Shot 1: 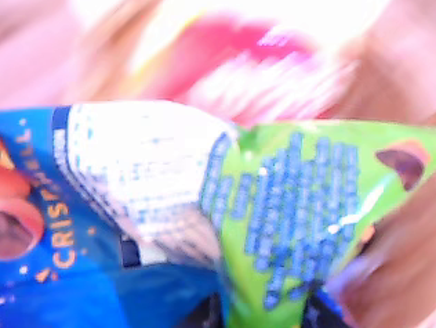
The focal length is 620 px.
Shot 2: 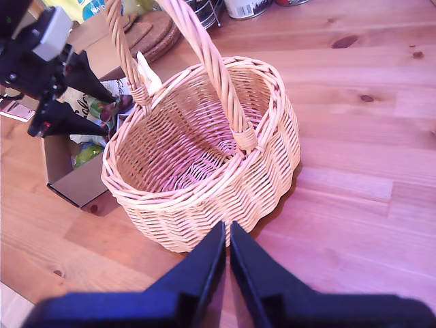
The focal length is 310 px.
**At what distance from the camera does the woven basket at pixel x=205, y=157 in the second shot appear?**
0.431 meters

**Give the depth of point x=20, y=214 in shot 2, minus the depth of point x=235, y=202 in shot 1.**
0.421 meters

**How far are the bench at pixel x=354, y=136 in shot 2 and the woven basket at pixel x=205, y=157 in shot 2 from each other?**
0.196 meters

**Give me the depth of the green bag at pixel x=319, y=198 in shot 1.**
0.098 meters

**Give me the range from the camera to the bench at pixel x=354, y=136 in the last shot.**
0.383 meters

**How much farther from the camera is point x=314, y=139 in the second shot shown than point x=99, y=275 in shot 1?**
0.268 meters

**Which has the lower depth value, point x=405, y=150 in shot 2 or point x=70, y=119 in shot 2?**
point x=405, y=150 in shot 2

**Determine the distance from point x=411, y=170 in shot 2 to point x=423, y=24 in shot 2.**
0.268 meters

